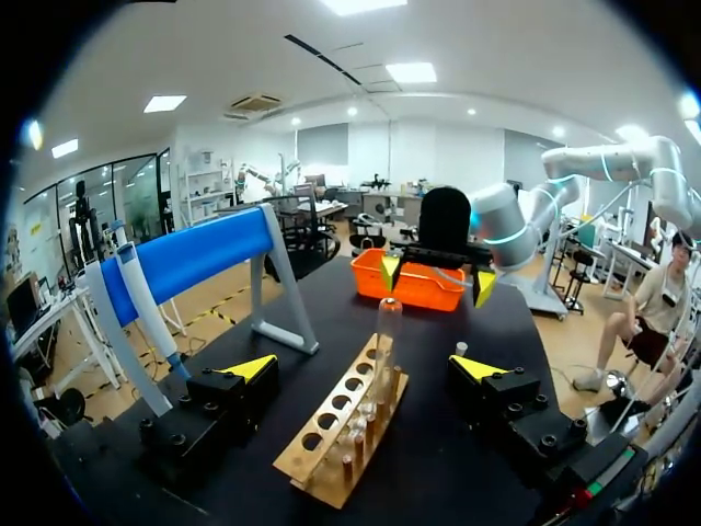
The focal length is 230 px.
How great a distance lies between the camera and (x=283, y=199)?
1.695 metres

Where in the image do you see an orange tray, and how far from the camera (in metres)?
[411, 283], 0.553 metres

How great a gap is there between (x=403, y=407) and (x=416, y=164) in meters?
5.178

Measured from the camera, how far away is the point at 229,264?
276mm

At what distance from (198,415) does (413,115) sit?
5338 mm

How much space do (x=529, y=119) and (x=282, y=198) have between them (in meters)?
4.353

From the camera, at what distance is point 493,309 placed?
560 mm

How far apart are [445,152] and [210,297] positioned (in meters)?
4.979

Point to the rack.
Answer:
[338, 429]

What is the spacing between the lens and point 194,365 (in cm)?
34.6

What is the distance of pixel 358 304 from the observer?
58.8 centimetres

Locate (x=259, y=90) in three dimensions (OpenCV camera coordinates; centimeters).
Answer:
(-157.4, -281.0, 245.1)

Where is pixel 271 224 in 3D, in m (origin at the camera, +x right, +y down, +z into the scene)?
(-0.144, -0.080, 0.343)

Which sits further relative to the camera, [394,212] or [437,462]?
[394,212]

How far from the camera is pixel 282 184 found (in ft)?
9.430

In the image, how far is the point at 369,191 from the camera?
4381 mm

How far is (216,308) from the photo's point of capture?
6.136 ft

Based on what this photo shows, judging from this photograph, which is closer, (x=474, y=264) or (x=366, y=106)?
(x=474, y=264)

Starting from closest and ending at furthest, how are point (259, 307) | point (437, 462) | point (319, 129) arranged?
point (437, 462) < point (259, 307) < point (319, 129)
